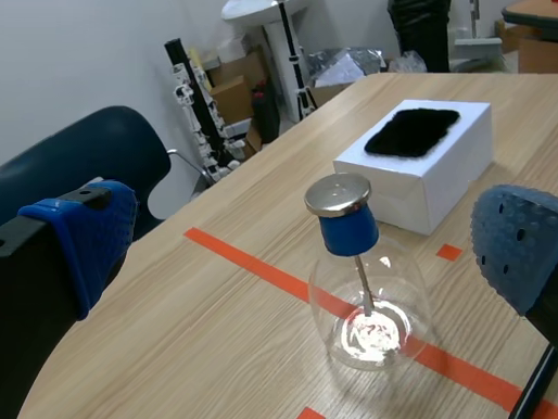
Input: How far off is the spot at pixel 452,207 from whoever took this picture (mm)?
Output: Roughly 478 millimeters.
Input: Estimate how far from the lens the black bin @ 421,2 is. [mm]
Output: Around 2165 millimeters.
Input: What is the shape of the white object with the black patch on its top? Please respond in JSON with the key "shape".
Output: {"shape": "rectangular box"}
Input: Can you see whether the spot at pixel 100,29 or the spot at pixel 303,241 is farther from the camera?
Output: Farther: the spot at pixel 100,29
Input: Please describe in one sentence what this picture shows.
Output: Between two blue-tipped gripper fingers, a clear rounded glass vessel with a blue neck and a metallic top stands on a wooden table near a white box, with a chair and assorted equipment in the background.
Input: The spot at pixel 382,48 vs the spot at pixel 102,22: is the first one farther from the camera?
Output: yes
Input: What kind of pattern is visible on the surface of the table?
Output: The table has a light wood-grain pattern.
